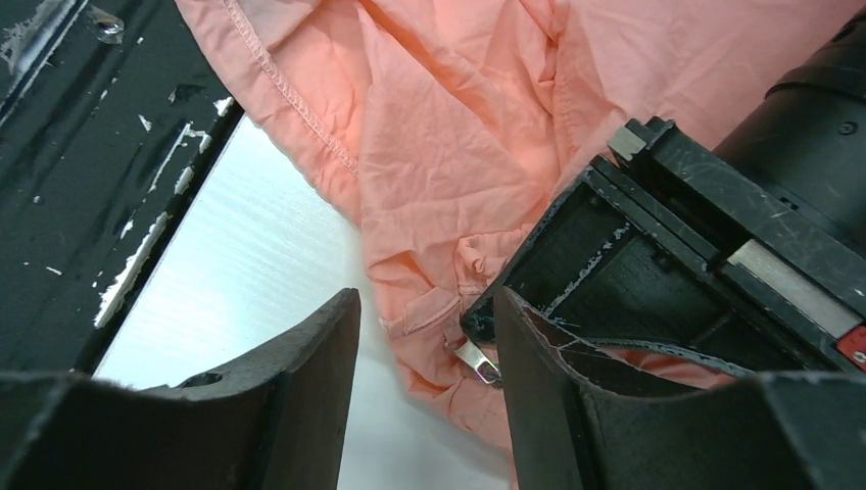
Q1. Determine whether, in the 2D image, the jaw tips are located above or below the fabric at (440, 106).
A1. Below

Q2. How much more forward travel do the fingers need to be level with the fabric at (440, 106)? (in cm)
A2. Around 7.5 centimeters

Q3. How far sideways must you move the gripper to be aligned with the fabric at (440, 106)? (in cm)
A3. Right: 0.6 centimeters

